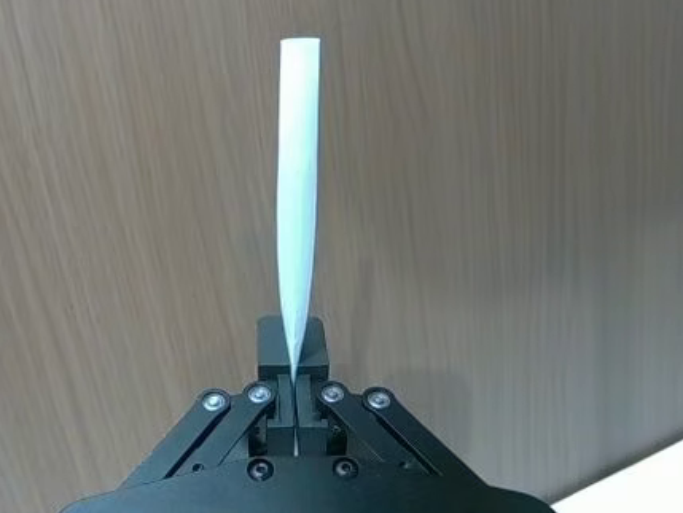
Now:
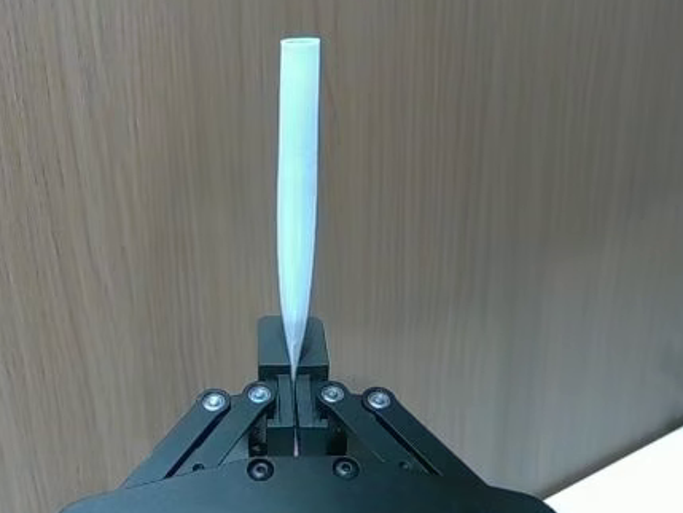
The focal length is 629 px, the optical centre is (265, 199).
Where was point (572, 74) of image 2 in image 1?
[646, 53]
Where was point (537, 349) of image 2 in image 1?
[631, 314]
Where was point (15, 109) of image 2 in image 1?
[166, 137]
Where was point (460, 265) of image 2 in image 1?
[550, 239]
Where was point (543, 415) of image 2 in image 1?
[642, 376]
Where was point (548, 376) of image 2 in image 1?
[644, 340]
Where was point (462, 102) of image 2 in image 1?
[541, 91]
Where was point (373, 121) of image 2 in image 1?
[460, 117]
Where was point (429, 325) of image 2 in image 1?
[524, 296]
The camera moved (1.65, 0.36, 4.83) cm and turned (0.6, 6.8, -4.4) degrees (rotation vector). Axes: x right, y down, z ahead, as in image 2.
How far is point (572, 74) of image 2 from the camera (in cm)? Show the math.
In image 1: (646, 53)
Lens distortion: small
Corrected for the turn = (646, 53) rotated by (-0.6, -6.8, 4.4) degrees = (559, 94)
Parallax in y = 94 − 74 = 20 px
Pixels from centre = 94 − 199 = -105 px
Depth = (focal length × move down − pixels from centre × move ahead) ÷ parallax = (629 × 0.36 − (-105) × 4.83) ÷ 20 = (226.44 − (-507.15)) ÷ 20 = 733.59 ÷ 20 = 36.7 cm
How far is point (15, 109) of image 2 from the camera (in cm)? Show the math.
In image 1: (166, 137)
Lens distortion: small
Corrected for the turn = (166, 137) rotated by (-0.6, -6.8, 4.4) degrees = (93, 132)
Parallax in x = 93 − 15 = 78 px
Pixels from centre = 93 − 265 = -172 px
Depth = (focal length × move right − pixels from centre × move ahead) ÷ parallax = (629 × 1.65 − (-172) × 4.83) ÷ 78 = (1037.85 − (-830.76)) ÷ 78 = 1868.61 ÷ 78 = 24.0 cm
